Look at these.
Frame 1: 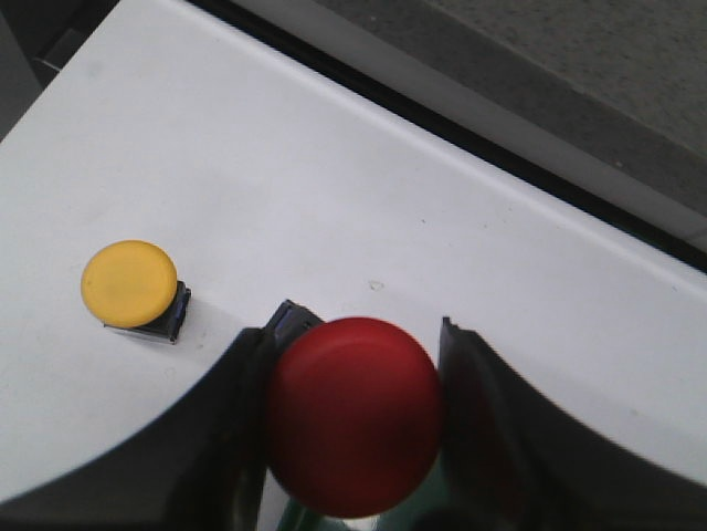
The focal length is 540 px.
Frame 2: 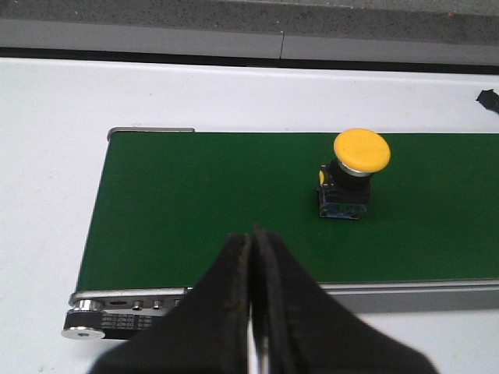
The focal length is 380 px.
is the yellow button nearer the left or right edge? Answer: right
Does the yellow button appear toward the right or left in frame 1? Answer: left
